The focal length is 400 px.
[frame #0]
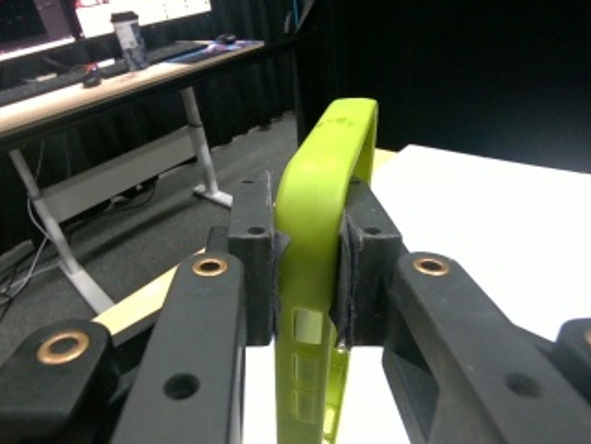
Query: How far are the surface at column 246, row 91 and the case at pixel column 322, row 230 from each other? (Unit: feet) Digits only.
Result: 8.4
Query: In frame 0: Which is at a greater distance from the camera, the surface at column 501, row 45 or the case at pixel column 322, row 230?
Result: surface at column 501, row 45
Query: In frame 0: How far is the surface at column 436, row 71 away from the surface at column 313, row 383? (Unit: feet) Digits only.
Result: 4.4
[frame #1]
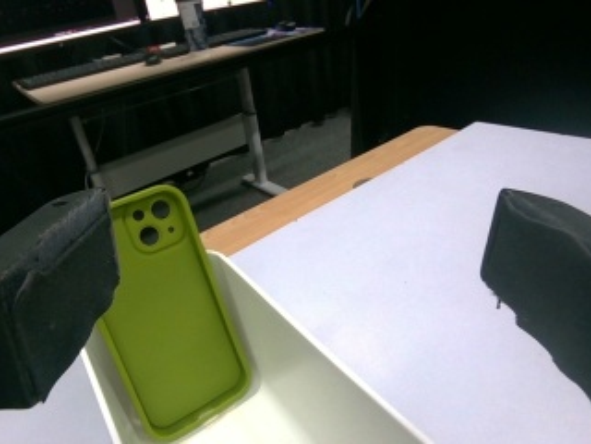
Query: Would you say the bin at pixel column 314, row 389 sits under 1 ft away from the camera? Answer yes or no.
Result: yes
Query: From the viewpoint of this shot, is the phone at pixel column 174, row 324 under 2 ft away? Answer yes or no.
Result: yes
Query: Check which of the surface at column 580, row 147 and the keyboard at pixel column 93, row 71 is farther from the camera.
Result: keyboard at pixel column 93, row 71
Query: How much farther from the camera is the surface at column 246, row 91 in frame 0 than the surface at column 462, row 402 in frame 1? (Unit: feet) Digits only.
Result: 7.3
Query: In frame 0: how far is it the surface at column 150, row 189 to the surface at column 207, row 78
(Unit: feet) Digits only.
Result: 3.8
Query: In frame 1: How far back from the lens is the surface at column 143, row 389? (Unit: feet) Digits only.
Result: 0.8
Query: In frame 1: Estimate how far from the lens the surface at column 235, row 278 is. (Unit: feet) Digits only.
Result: 0.8
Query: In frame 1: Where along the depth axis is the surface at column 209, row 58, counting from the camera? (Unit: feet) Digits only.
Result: 4.0
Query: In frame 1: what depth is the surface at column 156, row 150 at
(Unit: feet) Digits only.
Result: 5.6
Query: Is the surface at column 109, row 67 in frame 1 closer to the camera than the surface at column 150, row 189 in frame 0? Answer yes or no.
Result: yes
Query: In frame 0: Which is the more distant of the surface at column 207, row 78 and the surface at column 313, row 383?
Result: surface at column 207, row 78
